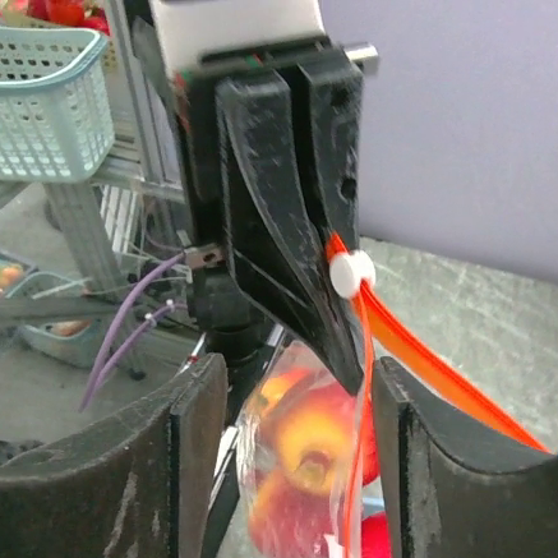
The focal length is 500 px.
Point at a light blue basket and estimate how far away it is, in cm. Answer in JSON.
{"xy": [7, 102], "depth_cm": 67.0}
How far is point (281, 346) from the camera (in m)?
0.61
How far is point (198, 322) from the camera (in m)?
0.50
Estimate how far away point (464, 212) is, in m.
0.71
